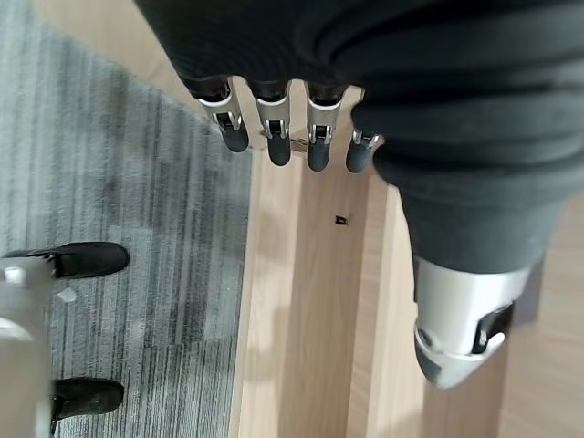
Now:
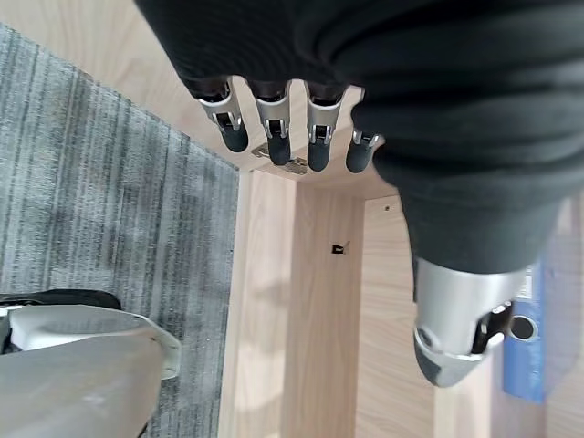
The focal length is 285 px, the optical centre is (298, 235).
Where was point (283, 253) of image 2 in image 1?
[290, 221]
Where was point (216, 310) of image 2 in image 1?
[234, 266]
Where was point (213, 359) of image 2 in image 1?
[231, 306]
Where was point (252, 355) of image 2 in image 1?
[262, 304]
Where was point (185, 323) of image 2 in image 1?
[209, 274]
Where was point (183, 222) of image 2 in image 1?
[206, 192]
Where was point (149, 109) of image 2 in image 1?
[176, 97]
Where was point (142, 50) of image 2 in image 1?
hidden
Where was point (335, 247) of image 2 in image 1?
[338, 218]
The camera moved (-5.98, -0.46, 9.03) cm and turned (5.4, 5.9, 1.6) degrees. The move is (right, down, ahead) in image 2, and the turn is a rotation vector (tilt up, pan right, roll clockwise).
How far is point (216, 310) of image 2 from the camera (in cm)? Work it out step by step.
Match in image 1: (234, 266)
Lens distortion: small
With the camera's turn undone = (234, 266) rotated by (-5.4, -5.9, -1.6) degrees = (202, 297)
Parallax in x = 202 − 216 = -14 px
Pixels from centre = 202 − 298 = -96 px
Depth = (focal length × move right − pixels from centre × move ahead) ÷ parallax = (285 × (-5.98) − (-96) × 9.03) ÷ (-14) = (-1704.3 − (-866.88)) ÷ (-14) = -837.42 ÷ (-14) = 59.8 cm
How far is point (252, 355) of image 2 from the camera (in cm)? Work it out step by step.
Match in image 1: (262, 304)
Lens distortion: small
With the camera's turn undone = (262, 304) rotated by (-5.4, -5.9, -1.6) degrees = (233, 336)
Parallax in x = 233 − 252 = -19 px
Pixels from centre = 233 − 298 = -65 px
Depth = (focal length × move right − pixels from centre × move ahead) ÷ parallax = (285 × (-5.98) − (-65) × 9.03) ÷ (-19) = (-1704.3 − (-586.95)) ÷ (-19) = -1117.35 ÷ (-19) = 58.8 cm
